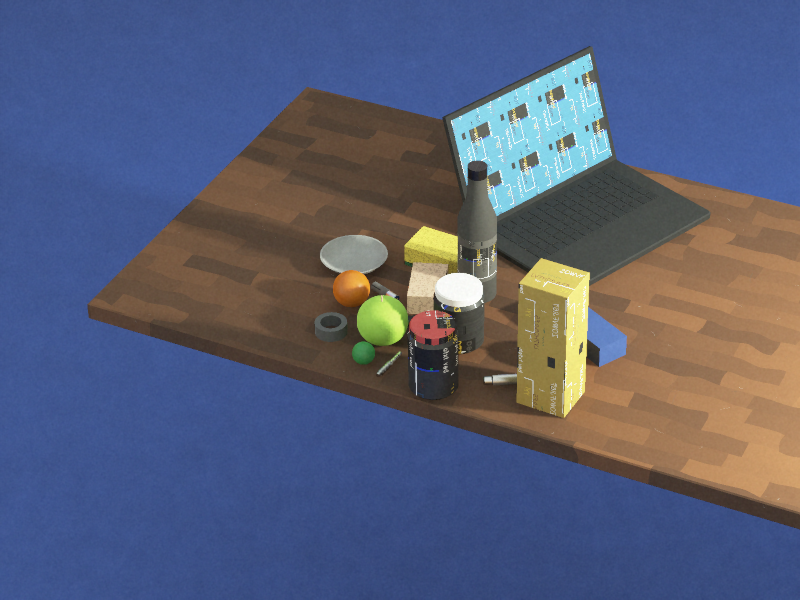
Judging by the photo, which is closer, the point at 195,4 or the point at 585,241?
the point at 585,241

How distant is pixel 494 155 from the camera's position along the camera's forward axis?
3625 millimetres

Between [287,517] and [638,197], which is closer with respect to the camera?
[638,197]

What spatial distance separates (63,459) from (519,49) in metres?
1.856

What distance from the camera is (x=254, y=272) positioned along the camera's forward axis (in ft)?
11.705

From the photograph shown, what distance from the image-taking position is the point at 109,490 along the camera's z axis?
4430mm

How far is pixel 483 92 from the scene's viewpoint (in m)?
5.611

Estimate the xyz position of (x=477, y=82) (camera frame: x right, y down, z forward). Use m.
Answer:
(0.192, -0.537, 5.650)

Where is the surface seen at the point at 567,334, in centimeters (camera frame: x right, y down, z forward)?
(23.3, 4.8, 317.8)

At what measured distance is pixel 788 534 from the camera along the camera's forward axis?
429.5cm

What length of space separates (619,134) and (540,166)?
70.43 inches

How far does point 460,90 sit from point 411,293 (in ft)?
7.304

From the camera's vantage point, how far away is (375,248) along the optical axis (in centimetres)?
359.5

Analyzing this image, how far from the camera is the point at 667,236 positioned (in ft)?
11.837

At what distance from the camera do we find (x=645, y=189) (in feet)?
12.188

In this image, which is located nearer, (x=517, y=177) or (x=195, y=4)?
(x=517, y=177)

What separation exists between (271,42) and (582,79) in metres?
2.220
